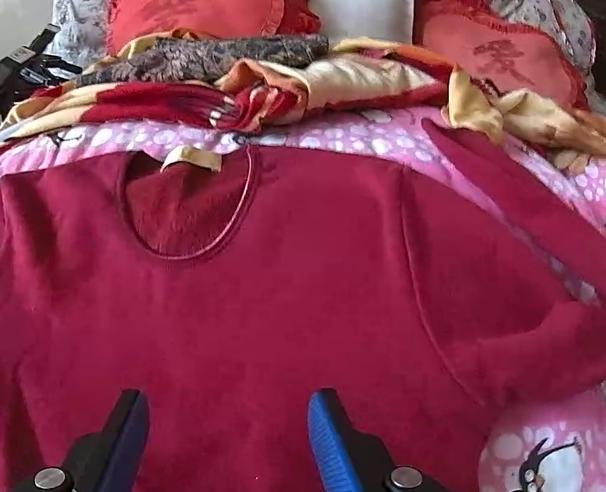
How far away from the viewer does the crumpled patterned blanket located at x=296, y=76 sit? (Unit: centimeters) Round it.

About 34 centimeters from the camera.

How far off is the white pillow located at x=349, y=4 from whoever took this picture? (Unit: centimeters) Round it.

I'd say 67 centimeters.

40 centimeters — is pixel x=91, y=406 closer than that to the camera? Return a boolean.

True

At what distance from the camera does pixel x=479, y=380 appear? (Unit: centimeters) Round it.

It's about 20 centimeters away.

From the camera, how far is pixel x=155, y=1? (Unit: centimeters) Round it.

It's roughly 63 centimeters from the lens.

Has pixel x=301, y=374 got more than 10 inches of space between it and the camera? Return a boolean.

False

